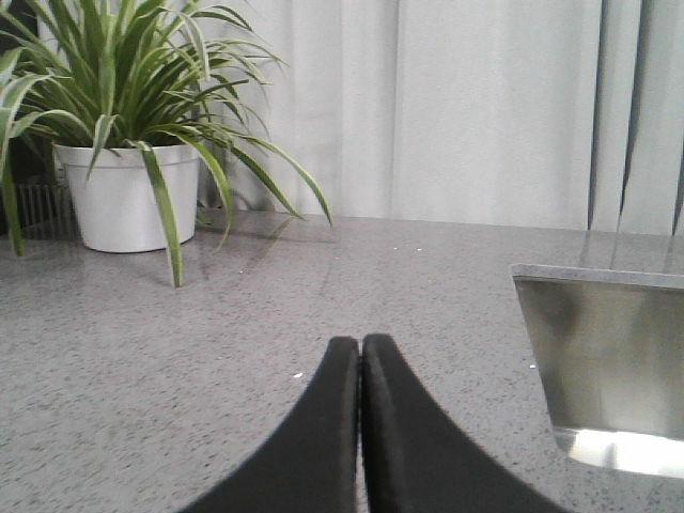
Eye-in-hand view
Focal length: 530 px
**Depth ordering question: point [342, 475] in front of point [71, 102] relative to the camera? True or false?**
True

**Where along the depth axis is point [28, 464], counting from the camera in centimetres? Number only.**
28.8

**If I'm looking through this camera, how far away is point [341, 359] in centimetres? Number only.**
10.0

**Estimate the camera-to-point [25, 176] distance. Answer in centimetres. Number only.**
70.7

